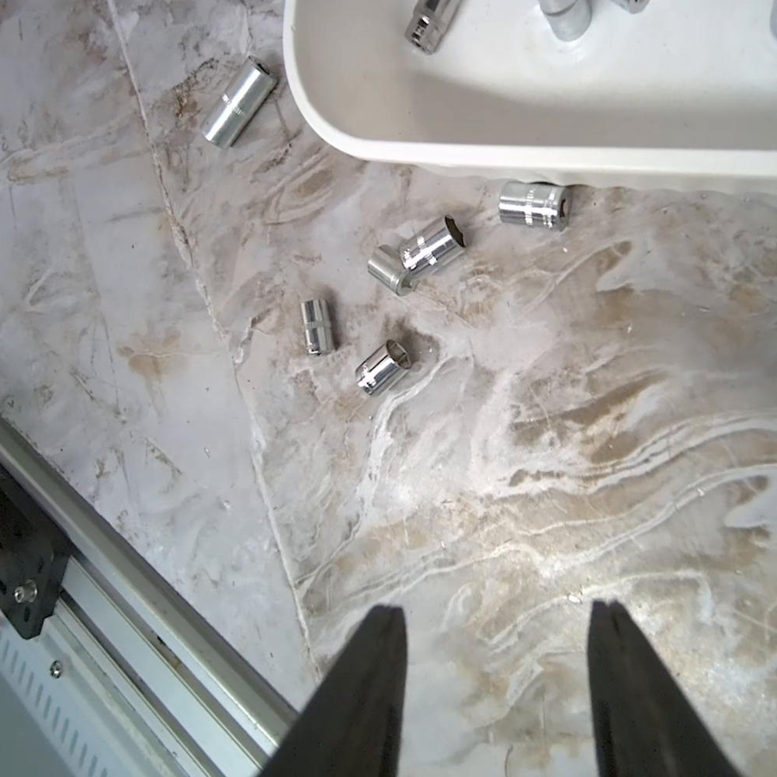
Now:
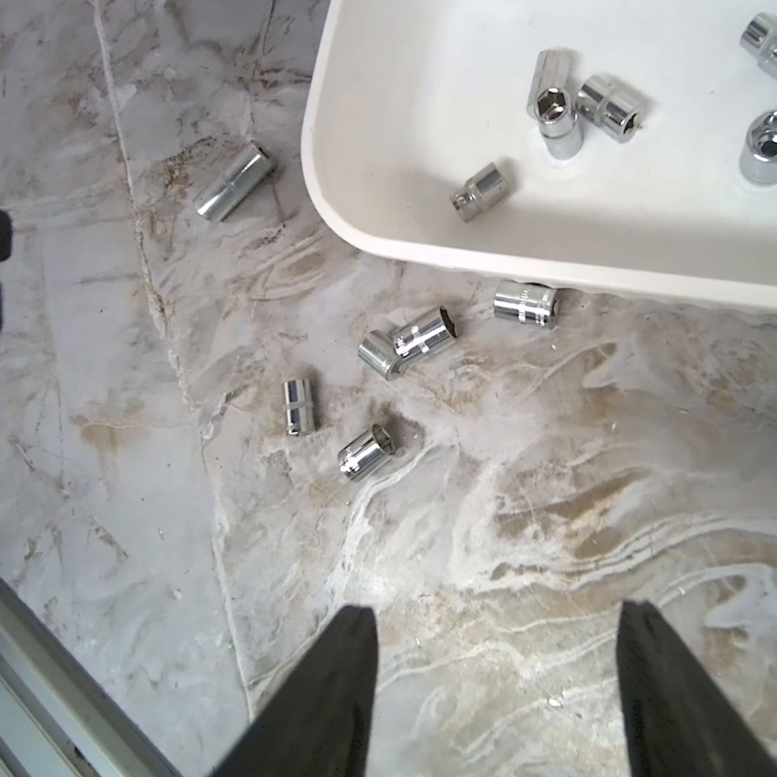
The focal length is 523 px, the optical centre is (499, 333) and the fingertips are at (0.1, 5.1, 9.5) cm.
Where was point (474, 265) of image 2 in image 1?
[470, 160]
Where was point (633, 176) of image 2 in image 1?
[648, 51]
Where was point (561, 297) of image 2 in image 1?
[571, 196]
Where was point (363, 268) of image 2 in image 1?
[370, 182]
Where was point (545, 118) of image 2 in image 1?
out of view
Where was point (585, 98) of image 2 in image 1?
out of view
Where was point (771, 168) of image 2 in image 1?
out of view
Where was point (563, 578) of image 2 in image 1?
[580, 483]
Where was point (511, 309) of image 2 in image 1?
[517, 211]
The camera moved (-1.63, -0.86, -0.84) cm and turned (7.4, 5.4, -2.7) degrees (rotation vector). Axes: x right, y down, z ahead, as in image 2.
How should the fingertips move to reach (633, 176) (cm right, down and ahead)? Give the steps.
Same point in image 1: (648, 51)
Lens distortion: small
Corrected for the turn = (648, 51) rotated by (-7.4, -5.4, 2.7) degrees = (600, 143)
Disparity in x = 600 - 633 = -33 px
Pixels from centre = 600 - 499 = 101 px
Depth = (focal length × move right - pixels from centre × move ahead) / disparity = (523 × (-1.63) - 101 × (-0.84)) / (-33) = (-852.49 - (-84.84)) / (-33) = -767.65 / (-33) = 23.3 cm
Right of the camera ≈ 5.9 cm
Down from the camera ≈ -6.5 cm
Offset = (right, down, depth) - fingertips = (5.9, -6.5, 23.3) - (0.1, 5.1, 9.5) = (5.8, -11.6, 13.8) cm
If I closed now, would that point be between the fingertips? no
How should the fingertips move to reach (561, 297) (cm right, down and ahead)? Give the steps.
Same point in image 1: (571, 196)
Lens distortion: small
Corrected for the turn = (571, 196) rotated by (-7.4, -5.4, 2.7) degrees = (525, 269)
Disparity in x = 525 - 561 = -36 px
Pixels from centre = 525 - 499 = 26 px
Depth = (focal length × move right - pixels from centre × move ahead) / disparity = (523 × (-1.63) - 26 × (-0.84)) / (-36) = (-852.49 - (-21.84)) / (-36) = -830.65 / (-36) = 23.1 cm
Right of the camera = (x - centre x) × depth / focal length = (561 - 499) × 23.1 / 523 = 2.7 cm
Down from the camera = (y - centre y) × depth / focal length = (297 - 333) × 23.1 / 523 = -1.6 cm
Offset = (right, down, depth) - fingertips = (2.7, -1.6, 23.1) - (0.1, 5.1, 9.5) = (2.6, -6.7, 13.6) cm
If I closed now, would that point be between the fingertips? no
